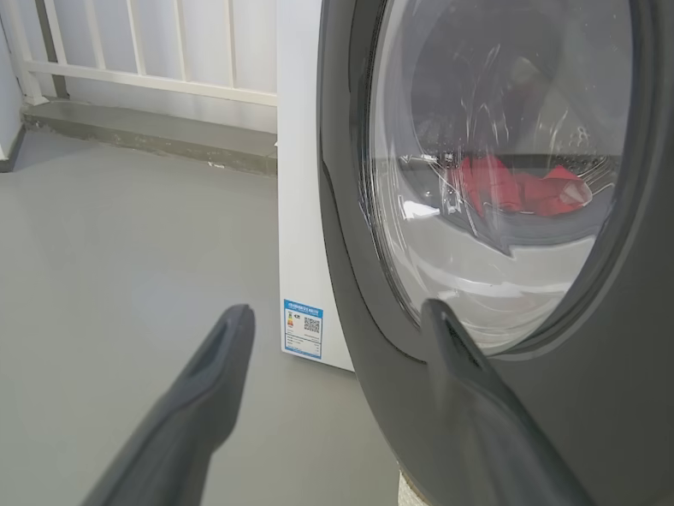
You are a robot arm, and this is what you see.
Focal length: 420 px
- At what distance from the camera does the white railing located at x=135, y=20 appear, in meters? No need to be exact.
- About 1.17m.
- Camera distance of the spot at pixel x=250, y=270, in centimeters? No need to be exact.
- That's 89cm.
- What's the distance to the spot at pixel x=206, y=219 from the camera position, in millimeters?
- That's 1042mm.
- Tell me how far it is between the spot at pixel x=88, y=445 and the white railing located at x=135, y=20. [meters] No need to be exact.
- Looks like 1.14m.
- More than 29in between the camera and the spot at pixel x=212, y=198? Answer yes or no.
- Yes.
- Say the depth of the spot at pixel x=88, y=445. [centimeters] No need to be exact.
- 53cm or so.
